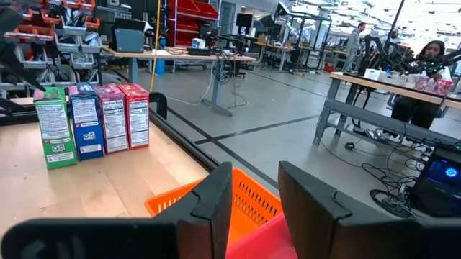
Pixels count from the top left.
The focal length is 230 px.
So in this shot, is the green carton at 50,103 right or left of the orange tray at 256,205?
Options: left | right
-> left
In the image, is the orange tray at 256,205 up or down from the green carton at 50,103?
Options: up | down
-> down
